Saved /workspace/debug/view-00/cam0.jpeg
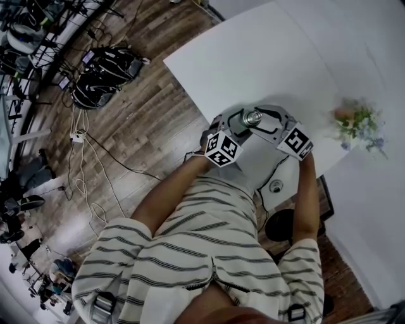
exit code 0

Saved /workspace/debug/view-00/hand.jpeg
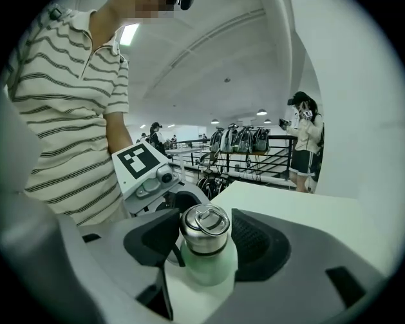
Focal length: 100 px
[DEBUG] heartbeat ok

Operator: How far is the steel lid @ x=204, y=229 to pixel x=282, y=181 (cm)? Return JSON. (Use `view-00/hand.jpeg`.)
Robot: {"value_cm": 245.4}
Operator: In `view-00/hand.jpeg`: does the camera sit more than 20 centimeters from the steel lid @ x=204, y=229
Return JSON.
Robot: {"value": false}
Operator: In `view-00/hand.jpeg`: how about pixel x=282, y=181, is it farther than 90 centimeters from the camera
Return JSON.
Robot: {"value": true}
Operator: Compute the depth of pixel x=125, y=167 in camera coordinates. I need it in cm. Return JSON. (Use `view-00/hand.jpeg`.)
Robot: {"value_cm": 12.3}
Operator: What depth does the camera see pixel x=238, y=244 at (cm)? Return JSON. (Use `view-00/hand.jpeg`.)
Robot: {"value_cm": 7.4}
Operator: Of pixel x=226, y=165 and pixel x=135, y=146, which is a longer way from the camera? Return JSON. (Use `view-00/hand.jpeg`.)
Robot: {"value": "pixel x=226, y=165"}
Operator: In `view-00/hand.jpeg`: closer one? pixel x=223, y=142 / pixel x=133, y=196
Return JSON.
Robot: {"value": "pixel x=133, y=196"}
